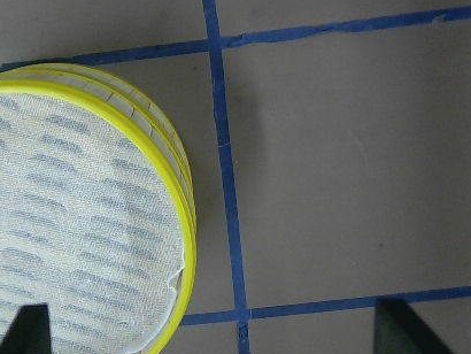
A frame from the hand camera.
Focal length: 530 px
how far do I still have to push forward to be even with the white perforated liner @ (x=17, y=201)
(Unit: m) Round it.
0.21 metres
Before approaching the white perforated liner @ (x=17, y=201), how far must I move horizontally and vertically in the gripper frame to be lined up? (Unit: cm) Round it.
Left by 12 centimetres, down by 2 centimetres
